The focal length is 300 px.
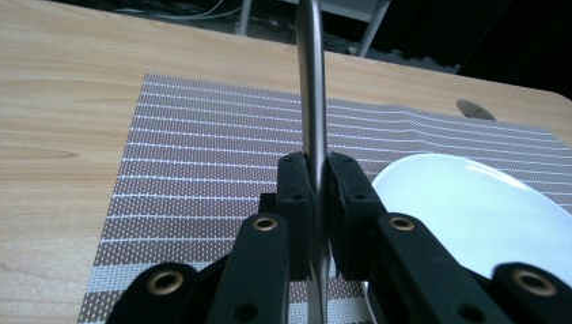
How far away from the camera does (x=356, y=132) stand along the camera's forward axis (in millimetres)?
247

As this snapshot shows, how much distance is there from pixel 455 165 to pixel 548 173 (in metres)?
0.142

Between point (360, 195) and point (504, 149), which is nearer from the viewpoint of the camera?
point (360, 195)

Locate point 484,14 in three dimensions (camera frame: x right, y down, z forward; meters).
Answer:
(1.344, -0.999, 1.983)

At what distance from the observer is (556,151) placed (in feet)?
1.061

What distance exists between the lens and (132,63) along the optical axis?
0.229 m

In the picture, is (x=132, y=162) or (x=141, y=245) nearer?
(x=141, y=245)

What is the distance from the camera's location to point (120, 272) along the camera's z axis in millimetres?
129

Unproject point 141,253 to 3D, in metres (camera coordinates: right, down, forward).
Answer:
(-0.067, 0.043, 0.137)

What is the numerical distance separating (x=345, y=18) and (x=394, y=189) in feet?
6.397

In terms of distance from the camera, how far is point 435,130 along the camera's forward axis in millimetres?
285

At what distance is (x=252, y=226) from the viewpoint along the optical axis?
2.73 inches

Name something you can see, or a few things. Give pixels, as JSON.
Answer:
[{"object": "slim metal utensil", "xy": [310, 86]}]

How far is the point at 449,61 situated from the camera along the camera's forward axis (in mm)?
2216

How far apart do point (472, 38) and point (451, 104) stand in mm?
2273

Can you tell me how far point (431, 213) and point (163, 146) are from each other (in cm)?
18.1

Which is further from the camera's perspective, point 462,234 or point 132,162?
point 462,234

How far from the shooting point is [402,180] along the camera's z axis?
0.659 feet
